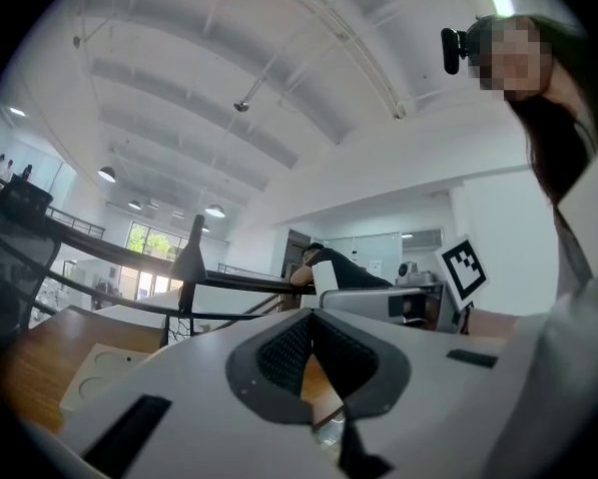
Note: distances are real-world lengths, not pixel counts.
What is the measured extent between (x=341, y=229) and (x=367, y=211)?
88.2cm

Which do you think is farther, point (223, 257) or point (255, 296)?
point (223, 257)

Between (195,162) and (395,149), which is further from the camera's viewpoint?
(195,162)

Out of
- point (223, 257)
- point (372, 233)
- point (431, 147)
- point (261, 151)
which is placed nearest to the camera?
point (431, 147)

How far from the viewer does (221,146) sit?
122.36 inches

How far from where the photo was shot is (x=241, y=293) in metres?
2.333

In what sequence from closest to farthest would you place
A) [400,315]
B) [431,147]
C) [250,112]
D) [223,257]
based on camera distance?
[400,315] < [431,147] < [250,112] < [223,257]

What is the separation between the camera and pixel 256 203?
4.601 metres

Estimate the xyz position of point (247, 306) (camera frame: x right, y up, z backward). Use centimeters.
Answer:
(-82.8, -107.6, -228.2)

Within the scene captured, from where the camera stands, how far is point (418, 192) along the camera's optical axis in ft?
4.756

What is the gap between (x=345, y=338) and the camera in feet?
0.229

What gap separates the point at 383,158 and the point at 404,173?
42.8cm

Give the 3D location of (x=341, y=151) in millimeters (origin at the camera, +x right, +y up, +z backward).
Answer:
(747, 1582, -2427)

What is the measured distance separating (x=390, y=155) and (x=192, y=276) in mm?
2344

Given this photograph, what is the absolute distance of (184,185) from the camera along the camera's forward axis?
13.931 ft

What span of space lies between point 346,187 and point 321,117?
4.612ft

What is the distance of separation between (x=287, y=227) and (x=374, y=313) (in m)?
3.809

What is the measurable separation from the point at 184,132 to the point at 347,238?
4.968m

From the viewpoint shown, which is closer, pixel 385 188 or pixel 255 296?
pixel 385 188

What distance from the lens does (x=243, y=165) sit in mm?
3791

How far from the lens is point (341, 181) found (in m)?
2.270

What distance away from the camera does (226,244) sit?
5730 millimetres

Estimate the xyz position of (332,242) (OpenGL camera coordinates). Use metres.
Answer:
(0.978, -0.077, -4.406)
